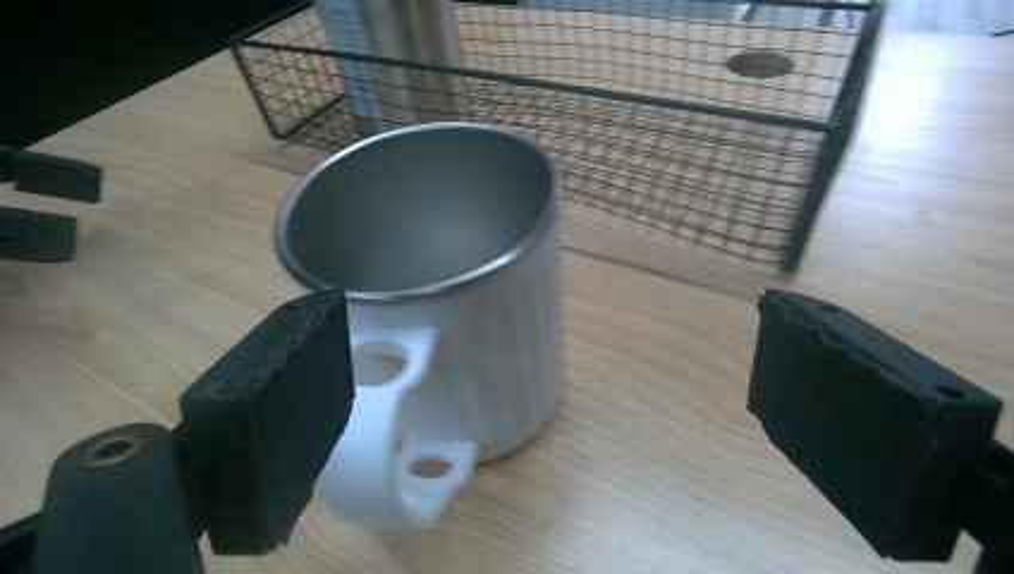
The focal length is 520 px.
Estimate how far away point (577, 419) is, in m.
0.211
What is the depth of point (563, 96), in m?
0.405
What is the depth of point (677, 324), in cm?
23.9
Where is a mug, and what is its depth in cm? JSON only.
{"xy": [441, 288], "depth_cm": 12.7}
